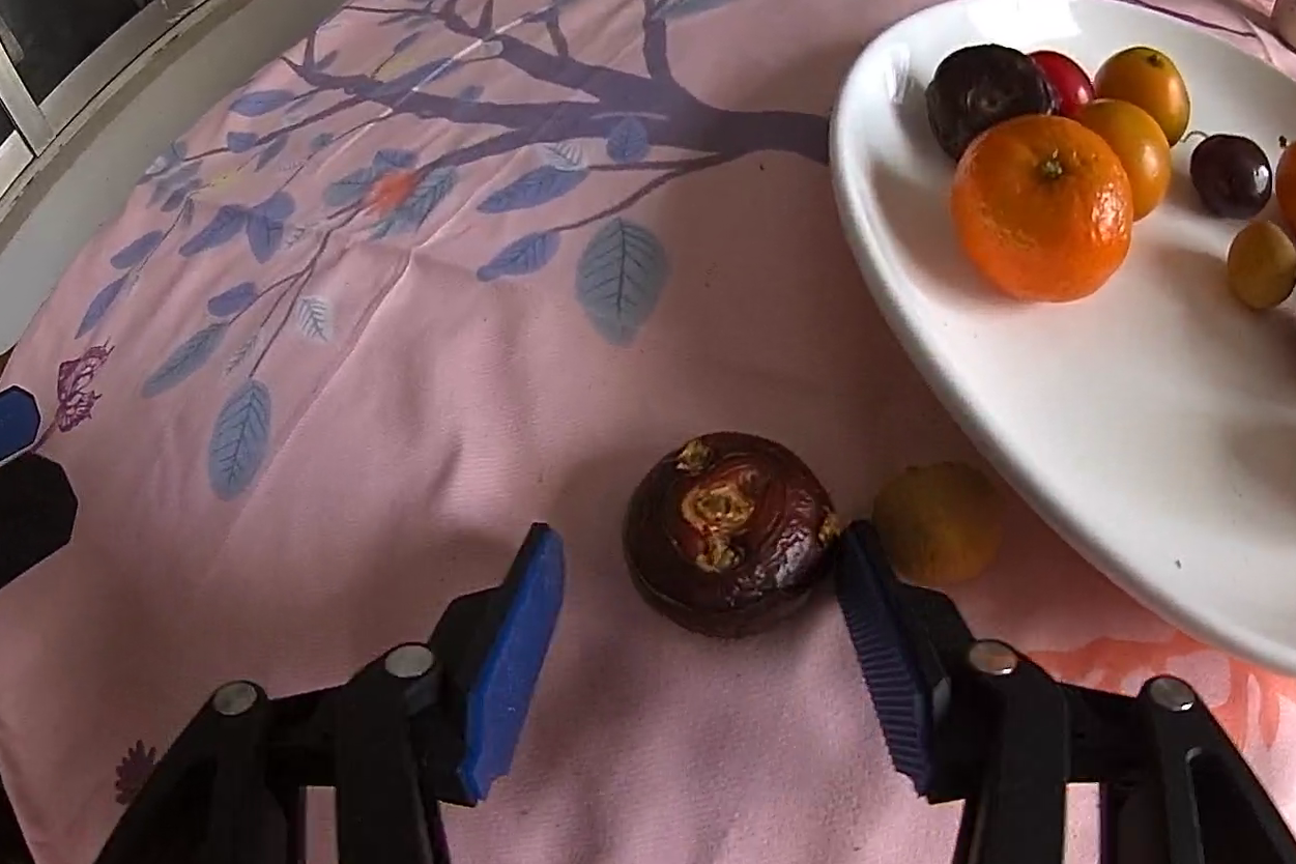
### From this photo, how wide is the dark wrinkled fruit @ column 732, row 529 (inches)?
1.5 inches.

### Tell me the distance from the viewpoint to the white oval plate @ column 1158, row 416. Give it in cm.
12.2 centimetres.

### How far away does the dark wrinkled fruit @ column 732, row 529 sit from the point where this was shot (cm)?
11.0 centimetres.

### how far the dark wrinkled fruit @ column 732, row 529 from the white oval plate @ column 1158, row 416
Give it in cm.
10.4 centimetres.

